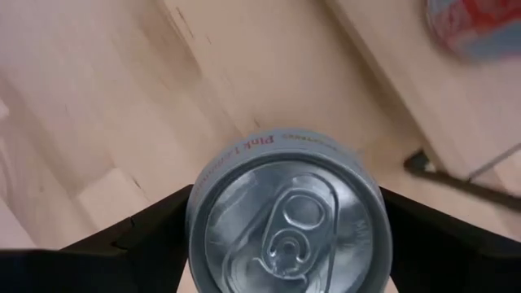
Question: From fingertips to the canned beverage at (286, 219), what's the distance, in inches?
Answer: 1.2 in

